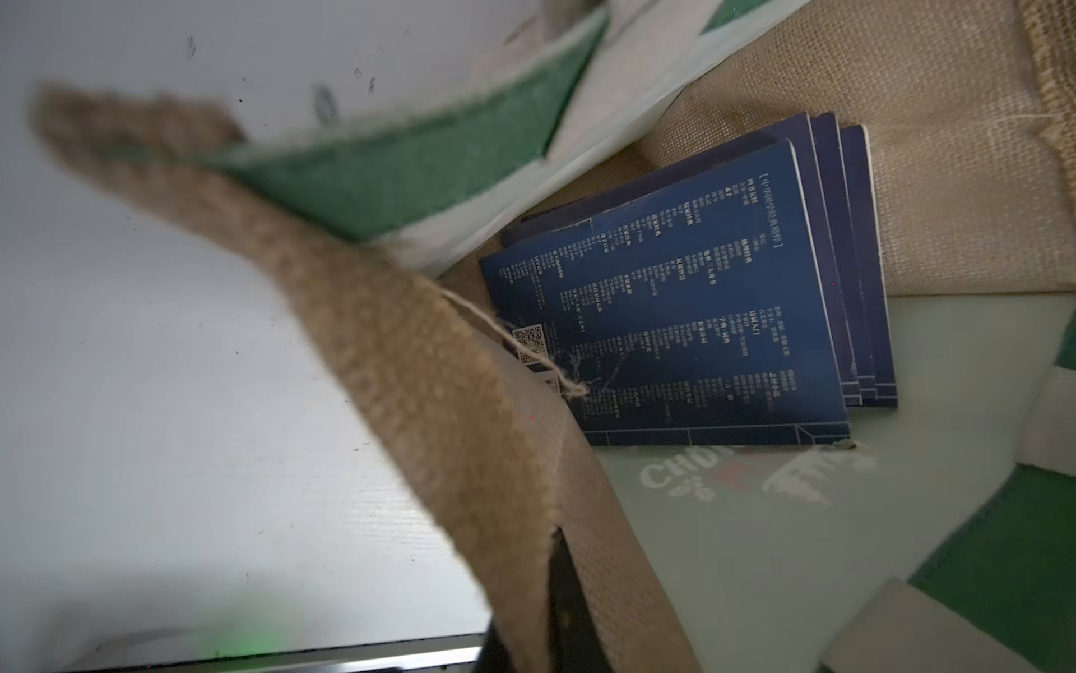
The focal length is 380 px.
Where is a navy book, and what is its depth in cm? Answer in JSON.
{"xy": [667, 298], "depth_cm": 17.5}
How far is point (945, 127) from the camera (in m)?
0.15
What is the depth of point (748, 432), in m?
0.17
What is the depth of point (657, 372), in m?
0.19
